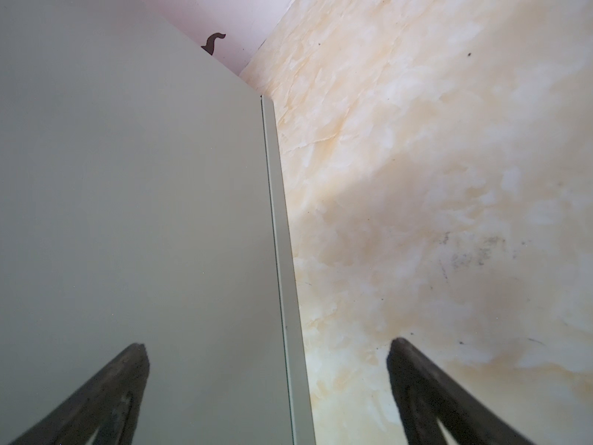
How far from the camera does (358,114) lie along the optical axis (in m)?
0.236

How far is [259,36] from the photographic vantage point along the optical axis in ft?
1.451

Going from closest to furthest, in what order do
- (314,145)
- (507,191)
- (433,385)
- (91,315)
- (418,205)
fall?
(433,385) < (91,315) < (507,191) < (418,205) < (314,145)

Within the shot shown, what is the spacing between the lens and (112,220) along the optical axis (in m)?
0.134

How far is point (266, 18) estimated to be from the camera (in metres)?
0.423

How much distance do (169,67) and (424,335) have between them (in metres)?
0.282

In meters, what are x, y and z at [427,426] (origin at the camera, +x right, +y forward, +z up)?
(0.040, 0.087, -0.059)

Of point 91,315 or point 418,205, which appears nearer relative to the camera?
point 91,315

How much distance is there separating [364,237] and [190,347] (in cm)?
14.2

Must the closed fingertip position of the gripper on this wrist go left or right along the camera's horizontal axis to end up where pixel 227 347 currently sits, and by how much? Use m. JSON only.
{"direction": "left", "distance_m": 0.033}

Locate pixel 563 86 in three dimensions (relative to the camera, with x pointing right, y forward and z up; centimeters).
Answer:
(14.1, 14.9, 6.8)

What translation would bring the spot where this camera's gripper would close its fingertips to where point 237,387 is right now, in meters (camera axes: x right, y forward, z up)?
(-0.025, 0.063, -0.051)

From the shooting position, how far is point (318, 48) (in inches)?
11.92

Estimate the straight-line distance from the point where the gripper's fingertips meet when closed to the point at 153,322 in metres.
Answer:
0.078

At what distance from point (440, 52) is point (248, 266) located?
21.4 centimetres

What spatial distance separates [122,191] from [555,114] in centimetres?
24.8

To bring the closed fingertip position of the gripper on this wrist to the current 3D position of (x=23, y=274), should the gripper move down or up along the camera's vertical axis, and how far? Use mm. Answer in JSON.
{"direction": "up", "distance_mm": 24}

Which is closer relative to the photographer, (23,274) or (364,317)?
(23,274)

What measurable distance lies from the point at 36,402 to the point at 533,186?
0.248 metres

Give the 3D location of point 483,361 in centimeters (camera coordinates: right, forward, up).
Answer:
(9.4, 14.4, -6.6)

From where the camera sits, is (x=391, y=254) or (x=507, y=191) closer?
(x=507, y=191)

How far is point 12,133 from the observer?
10.9 cm

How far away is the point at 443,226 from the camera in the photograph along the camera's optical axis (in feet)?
0.555

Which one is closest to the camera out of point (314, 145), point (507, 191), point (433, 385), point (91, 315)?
point (433, 385)

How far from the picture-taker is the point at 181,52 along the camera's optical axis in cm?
23.5

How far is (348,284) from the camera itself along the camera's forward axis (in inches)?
7.94

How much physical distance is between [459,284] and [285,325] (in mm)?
123
